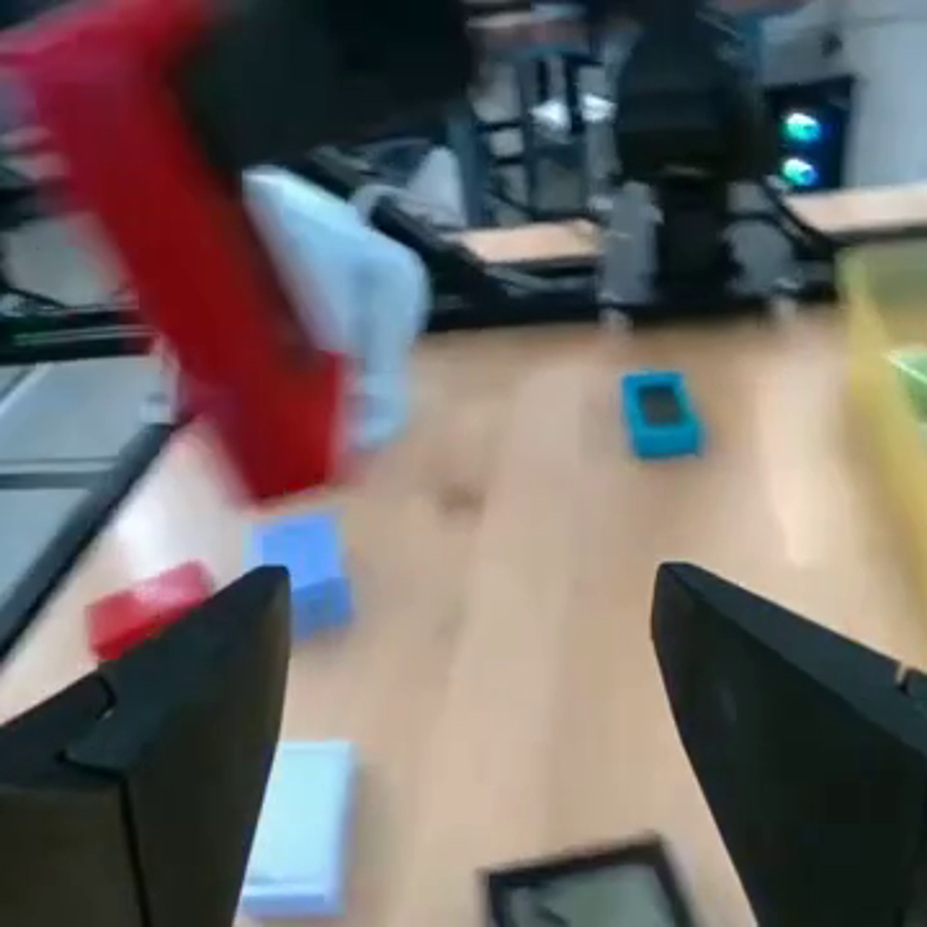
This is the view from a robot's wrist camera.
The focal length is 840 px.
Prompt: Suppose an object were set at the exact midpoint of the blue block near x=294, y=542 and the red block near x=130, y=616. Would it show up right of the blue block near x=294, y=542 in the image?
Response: no

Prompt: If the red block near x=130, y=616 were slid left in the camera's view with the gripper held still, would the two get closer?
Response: no

